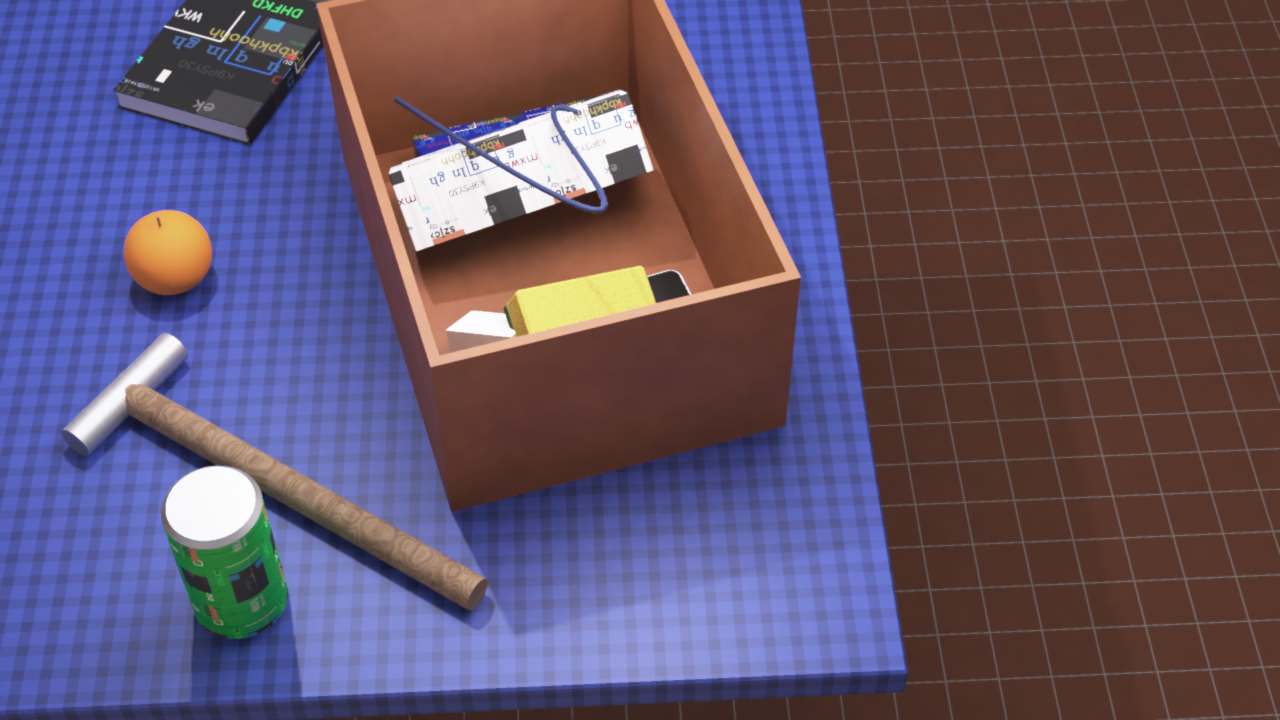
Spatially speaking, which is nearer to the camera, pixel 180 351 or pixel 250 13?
pixel 180 351

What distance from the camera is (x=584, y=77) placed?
1587 mm

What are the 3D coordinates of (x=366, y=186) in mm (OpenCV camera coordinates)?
(-205, -130, 1397)

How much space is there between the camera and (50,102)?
1626mm

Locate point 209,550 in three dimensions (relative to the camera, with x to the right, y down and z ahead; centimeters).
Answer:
(-27.7, 12.3, 119.8)

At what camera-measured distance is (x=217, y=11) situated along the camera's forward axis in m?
1.670

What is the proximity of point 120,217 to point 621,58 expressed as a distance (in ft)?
1.441

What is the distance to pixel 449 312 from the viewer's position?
1.472 meters

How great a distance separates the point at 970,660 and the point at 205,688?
106.9 centimetres

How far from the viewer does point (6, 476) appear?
54.19 inches

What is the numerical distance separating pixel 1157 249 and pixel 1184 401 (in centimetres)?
25.6

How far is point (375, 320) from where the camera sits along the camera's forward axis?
1.470 m

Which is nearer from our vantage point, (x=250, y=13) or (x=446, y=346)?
(x=446, y=346)

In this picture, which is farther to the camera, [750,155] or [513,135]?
[750,155]

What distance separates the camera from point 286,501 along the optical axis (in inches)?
52.91

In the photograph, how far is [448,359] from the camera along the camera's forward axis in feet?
4.028

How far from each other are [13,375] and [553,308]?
42.7 centimetres

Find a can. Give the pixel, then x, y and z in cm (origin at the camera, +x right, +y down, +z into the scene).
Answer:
[225,551], at (-26.8, 12.4, 120.3)
